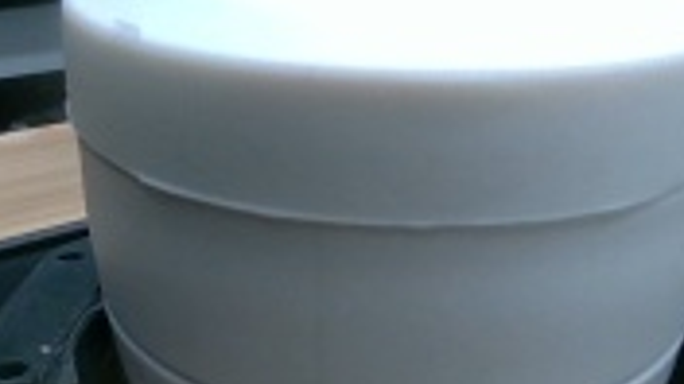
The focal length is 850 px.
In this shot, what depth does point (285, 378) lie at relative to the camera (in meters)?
0.063

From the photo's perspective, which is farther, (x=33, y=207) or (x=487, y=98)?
(x=33, y=207)

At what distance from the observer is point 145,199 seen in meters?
0.063

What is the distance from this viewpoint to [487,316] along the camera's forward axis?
0.061m

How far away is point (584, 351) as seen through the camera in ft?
0.215

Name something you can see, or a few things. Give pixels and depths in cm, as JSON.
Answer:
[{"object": "white lid", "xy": [394, 285], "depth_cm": 5.9}]

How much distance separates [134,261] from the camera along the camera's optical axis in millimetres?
67

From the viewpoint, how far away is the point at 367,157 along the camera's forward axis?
0.181 feet

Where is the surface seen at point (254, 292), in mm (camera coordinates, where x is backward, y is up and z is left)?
(-61, -7, 6)

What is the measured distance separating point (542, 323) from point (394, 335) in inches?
0.43

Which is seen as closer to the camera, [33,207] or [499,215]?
[499,215]

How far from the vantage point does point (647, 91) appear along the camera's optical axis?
2.27 inches

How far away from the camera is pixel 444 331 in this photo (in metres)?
0.061

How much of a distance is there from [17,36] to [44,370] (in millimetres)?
1925

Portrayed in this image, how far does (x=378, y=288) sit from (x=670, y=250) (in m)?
0.024

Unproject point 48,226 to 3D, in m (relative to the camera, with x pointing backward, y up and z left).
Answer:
(-0.406, -0.017, 0.144)
